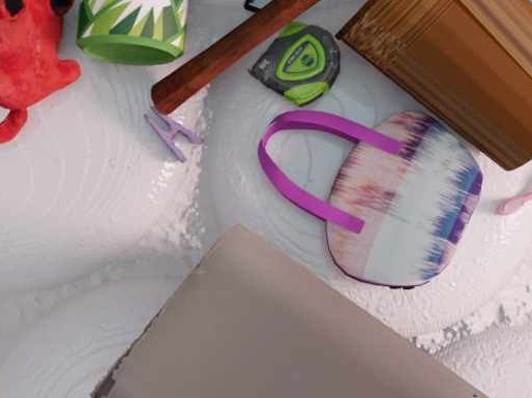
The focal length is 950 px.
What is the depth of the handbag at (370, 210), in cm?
73.5
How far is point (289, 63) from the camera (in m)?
0.74
